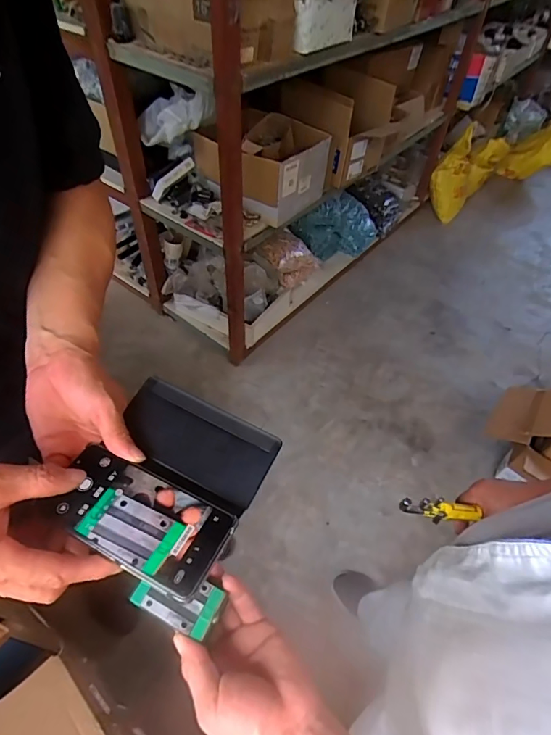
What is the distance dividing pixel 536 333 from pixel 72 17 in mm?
2261

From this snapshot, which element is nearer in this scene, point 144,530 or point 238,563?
point 144,530

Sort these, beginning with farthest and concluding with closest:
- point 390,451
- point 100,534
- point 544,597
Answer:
1. point 390,451
2. point 100,534
3. point 544,597

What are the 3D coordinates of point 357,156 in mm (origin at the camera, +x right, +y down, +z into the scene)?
(329, -844, 1718)

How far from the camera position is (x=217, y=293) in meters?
1.887

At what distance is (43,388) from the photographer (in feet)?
1.349

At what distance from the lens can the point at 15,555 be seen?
0.308m

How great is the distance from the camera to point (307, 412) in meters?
1.693

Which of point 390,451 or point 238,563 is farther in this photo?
point 390,451

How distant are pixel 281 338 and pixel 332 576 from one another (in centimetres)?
97.1

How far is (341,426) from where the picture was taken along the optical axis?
1683 mm

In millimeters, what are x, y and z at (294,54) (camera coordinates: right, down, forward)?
(56, -914, 1256)

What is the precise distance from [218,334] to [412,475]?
0.980 m

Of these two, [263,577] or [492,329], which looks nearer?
[263,577]

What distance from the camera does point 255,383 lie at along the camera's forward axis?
1.802 meters

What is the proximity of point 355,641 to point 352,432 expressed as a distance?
0.690 metres

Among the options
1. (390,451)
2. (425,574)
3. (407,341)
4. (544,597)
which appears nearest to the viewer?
(544,597)

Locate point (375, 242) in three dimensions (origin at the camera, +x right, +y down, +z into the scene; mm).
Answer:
(562, -700, 2406)

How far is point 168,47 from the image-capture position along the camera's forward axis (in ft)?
3.928

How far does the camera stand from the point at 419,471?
1.576m

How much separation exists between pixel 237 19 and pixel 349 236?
137.7 cm

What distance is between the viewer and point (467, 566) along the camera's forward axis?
12.84 inches

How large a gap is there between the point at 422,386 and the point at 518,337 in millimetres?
605
